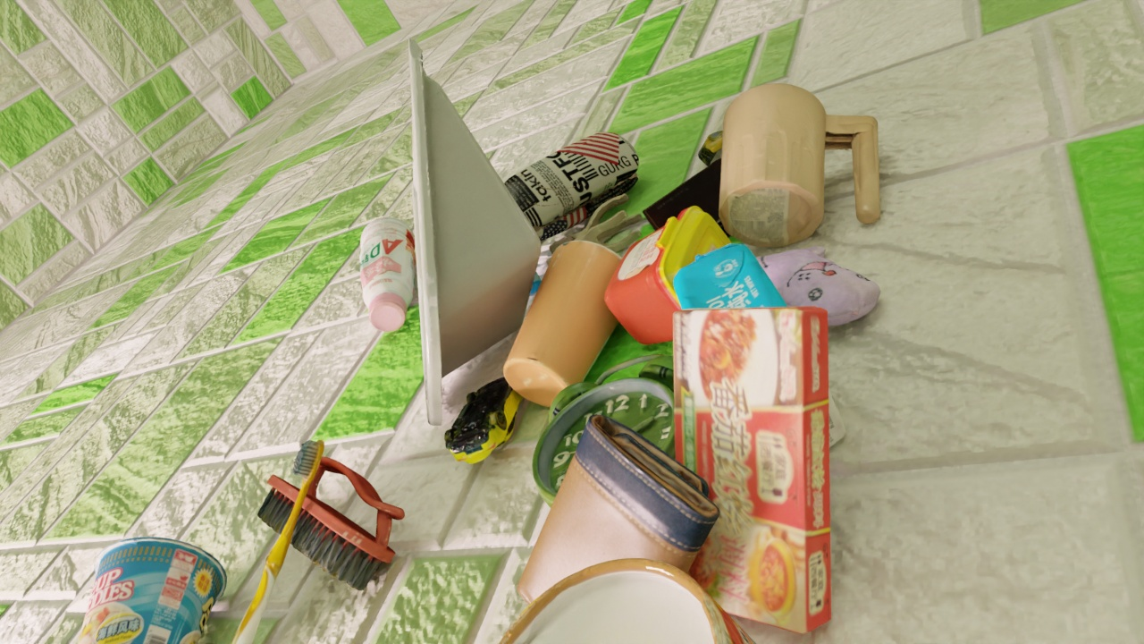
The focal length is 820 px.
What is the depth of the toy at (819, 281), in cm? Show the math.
Opposite edges: (762, 255), (859, 319)
Physical span ≈ 8.0 cm
Span in the image = √((859 - 762)² + (319 - 255)²) = 116 px
Depth = focal length · physical span / span in the image = 820 · 8.0 / 116 = 56.6 cm
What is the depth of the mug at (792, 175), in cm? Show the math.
Opposite edges: (781, 83), (781, 247)
Physical span ≈ 13.1 cm
Span in the image = 247 - 83 = 164 px
Depth = focal length · physical span / span in the image = 820 · 13.1 / 164 = 65.5 cm
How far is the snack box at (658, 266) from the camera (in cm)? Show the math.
Opposite edges: (700, 208), (626, 331)
Physical span ≈ 11.0 cm
Span in the image = √((700 - 626)² + (331 - 208)²) = 144 px
Depth = focal length · physical span / span in the image = 820 · 11.0 / 144 = 62.6 cm
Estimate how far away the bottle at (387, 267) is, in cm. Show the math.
Opposite edges: (385, 216), (390, 331)
Physical span ≈ 13.5 cm
Span in the image = √((390 - 385)² + (331 - 216)²) = 115 px
Depth = focal length · physical span / span in the image = 820 · 13.5 / 115 = 96.3 cm
